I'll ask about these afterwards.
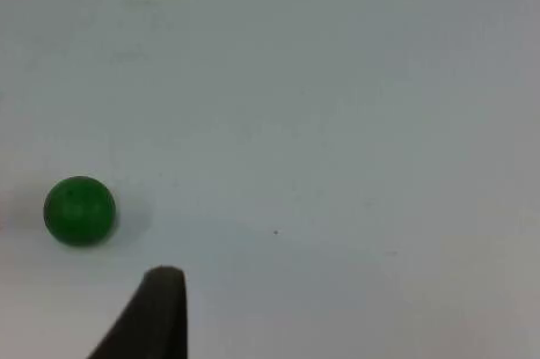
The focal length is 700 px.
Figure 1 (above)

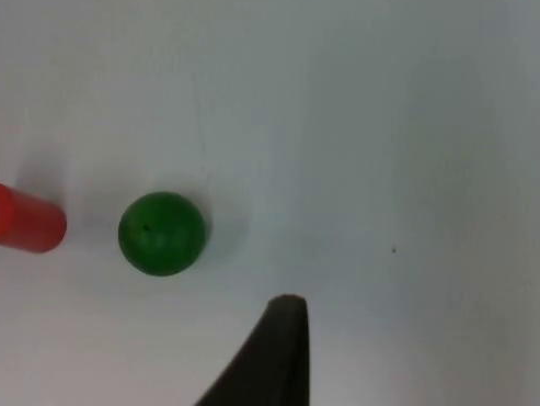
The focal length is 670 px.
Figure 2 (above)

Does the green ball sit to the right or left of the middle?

left

